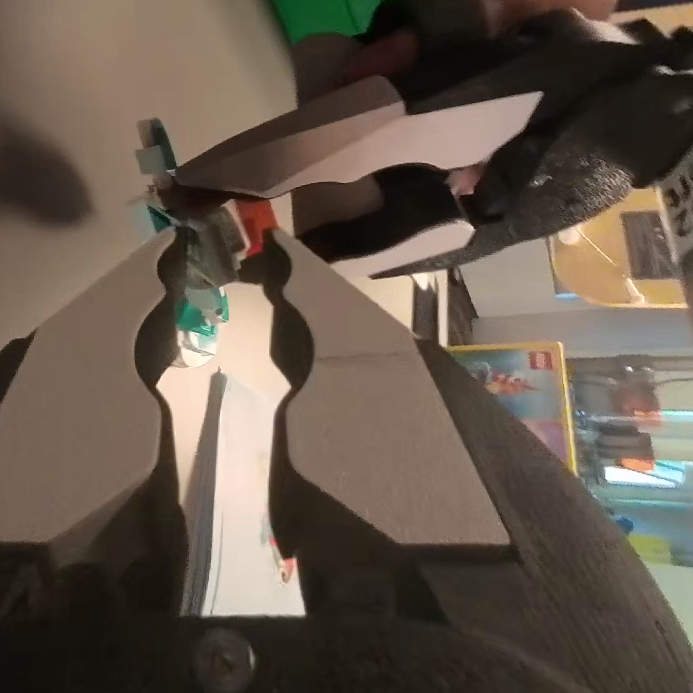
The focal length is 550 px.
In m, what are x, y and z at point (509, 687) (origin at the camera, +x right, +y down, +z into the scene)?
(0.013, 0.029, 0.057)

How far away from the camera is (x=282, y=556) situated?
1.034 ft

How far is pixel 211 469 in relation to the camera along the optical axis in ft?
0.87

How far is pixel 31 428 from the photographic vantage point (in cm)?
7.2

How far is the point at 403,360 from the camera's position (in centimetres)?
9.6

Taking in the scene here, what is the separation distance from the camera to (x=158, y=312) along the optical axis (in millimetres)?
97

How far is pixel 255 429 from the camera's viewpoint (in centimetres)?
31.0

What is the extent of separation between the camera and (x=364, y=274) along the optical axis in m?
0.21

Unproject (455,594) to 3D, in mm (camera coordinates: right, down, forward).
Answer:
(10, 26, 67)

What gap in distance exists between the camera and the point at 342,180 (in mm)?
159

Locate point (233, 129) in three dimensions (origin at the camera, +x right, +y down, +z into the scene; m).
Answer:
(-0.070, -0.132, 0.310)

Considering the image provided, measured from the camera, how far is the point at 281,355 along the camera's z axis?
4.24 inches
